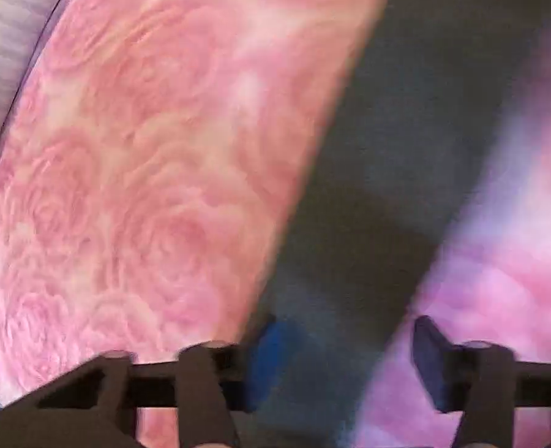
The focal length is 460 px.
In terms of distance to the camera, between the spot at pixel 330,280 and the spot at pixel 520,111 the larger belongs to the spot at pixel 330,280.
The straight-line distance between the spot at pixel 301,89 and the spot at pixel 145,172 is 10.2 cm.
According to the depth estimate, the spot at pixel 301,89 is 20.1 cm from the camera.
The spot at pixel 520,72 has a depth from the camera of 14.1 cm.
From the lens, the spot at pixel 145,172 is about 24.7 cm away.
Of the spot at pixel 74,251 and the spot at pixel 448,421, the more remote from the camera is the spot at pixel 74,251.
